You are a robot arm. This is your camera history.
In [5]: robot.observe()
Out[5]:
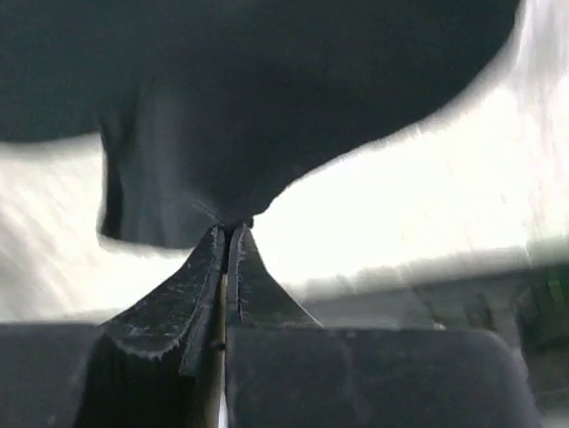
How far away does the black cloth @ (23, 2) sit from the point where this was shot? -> 0.297 metres from the camera.
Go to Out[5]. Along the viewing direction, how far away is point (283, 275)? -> Around 0.449 metres.
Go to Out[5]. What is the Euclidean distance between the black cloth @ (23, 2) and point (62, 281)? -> roughly 0.330 metres
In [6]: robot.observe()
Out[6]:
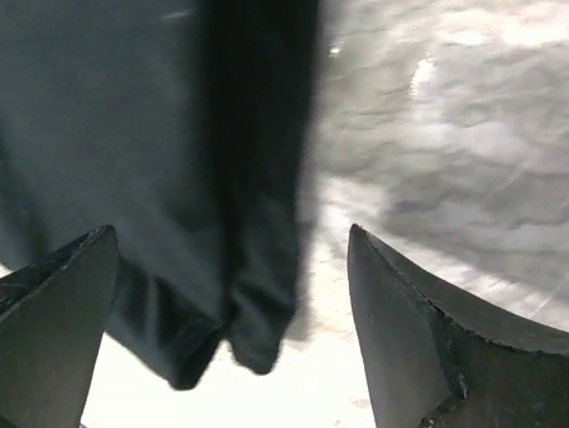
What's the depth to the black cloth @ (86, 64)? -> Depth: 0.127 metres.
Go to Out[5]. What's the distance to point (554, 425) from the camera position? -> I'd estimate 0.257 metres.
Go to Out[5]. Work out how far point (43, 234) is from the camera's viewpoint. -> Roughly 0.509 metres from the viewpoint.
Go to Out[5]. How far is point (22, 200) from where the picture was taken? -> It's about 0.492 metres away.
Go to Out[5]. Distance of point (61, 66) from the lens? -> The camera is 0.317 metres from point (61, 66).
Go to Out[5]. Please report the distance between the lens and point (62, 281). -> I'd estimate 0.539 metres.
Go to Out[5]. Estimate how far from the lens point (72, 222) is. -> Maybe 0.487 metres.
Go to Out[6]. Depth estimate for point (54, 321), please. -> 0.101 metres, roughly.
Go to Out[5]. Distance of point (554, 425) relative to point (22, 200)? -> Just about 0.478 metres.
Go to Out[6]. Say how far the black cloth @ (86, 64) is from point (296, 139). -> Around 0.065 metres, point to point.
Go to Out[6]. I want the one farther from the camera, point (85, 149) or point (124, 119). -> Point (85, 149).
